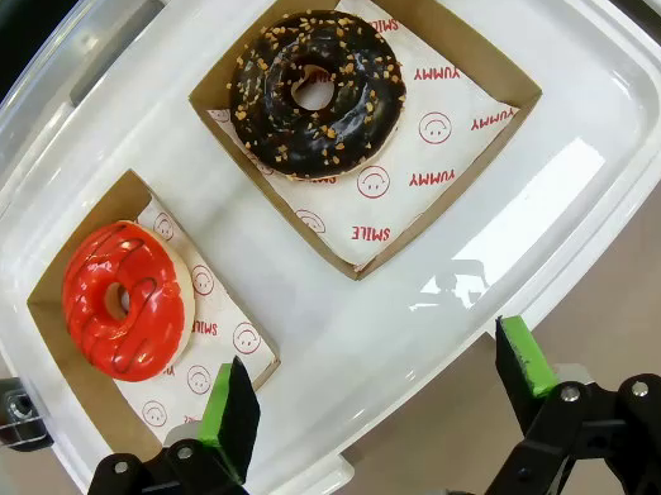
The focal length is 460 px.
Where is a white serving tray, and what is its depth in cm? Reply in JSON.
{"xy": [362, 343], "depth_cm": 23.5}
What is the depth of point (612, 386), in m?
0.206
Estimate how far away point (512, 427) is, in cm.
21.6
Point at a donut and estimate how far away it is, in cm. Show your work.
Pixel: (305, 143)
Edges: (238, 134), (393, 53)
Span in the image = sqrt((393 - 238)^2 + (134 - 53)^2) = 175 px
Actual span: about 9.2 cm
Distance from the camera = focal length * actual span / span in the image = 460 * 9.2 / 175 = 24.2 cm
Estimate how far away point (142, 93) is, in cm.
28.8
